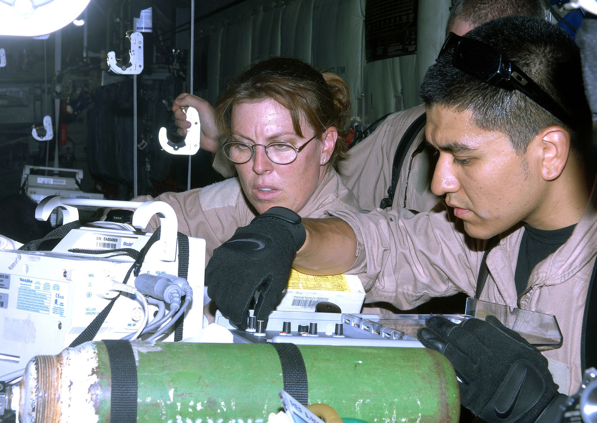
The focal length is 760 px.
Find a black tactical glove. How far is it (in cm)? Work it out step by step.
Location: (254, 264)
Endpoints: (222, 313), (291, 211)
Apparent size = √((291 − 222)² + (313 − 211)²) = 123 px
True size ≈ 15.1 cm
Distance from the camera = focal length × true size ÷ apparent size = 760 × 15.1 ÷ 123 = 93.3 cm
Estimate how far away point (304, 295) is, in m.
1.009
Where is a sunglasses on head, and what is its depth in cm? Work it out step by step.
Location: (499, 72)
Endpoints: (446, 39), (576, 125)
Apparent size = √((576 − 446)² + (125 − 39)²) = 156 px
True size ≈ 20.1 cm
Distance from the camera = focal length × true size ÷ apparent size = 760 × 20.1 ÷ 156 = 97.9 cm
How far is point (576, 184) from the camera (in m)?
1.011
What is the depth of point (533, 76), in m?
0.985
